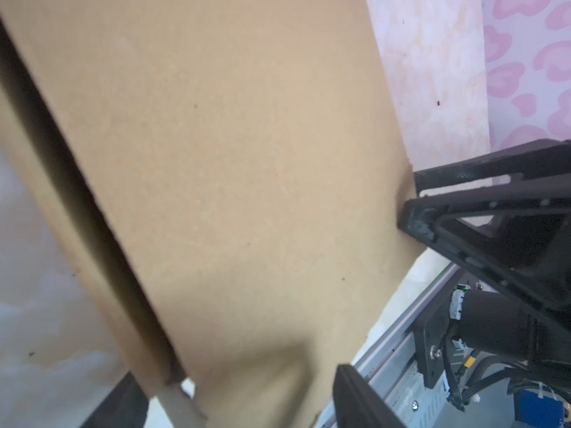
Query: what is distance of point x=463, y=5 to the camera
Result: Maybe 18.2 in.
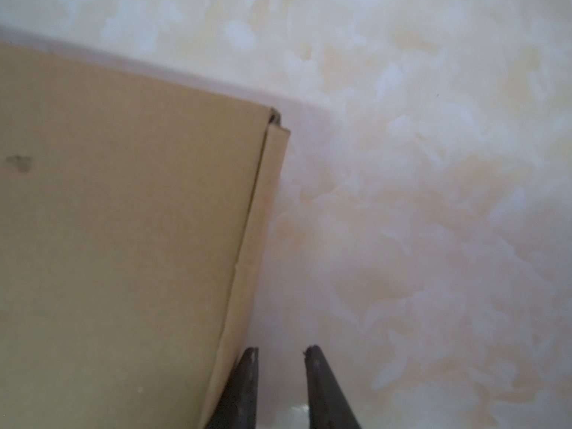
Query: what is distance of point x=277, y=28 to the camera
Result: Maybe 4.9 in.
